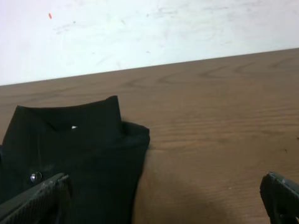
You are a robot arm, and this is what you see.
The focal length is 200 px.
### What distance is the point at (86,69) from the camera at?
61.4 centimeters

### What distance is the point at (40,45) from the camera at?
56.9 centimeters

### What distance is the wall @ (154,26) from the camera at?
55.0 centimeters

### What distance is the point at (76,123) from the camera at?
34.2 centimeters

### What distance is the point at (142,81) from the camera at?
53.7 centimeters

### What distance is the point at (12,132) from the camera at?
28.3 centimeters

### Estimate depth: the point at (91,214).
22.3 centimeters

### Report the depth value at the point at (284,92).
41.4 centimeters

